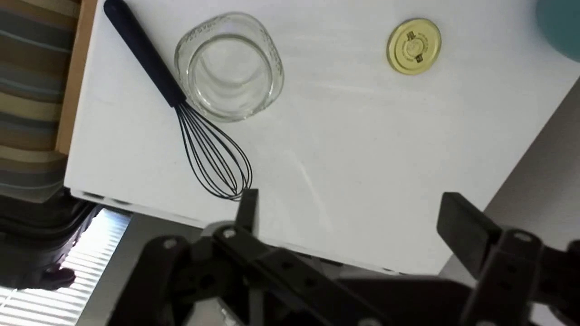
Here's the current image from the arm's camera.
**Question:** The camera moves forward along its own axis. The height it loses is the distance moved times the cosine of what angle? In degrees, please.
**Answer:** 25

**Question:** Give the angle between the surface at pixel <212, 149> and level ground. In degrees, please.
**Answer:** 4

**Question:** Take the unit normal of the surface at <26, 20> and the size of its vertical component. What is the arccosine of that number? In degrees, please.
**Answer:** 9

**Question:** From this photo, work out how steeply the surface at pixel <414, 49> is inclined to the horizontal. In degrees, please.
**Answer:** 1

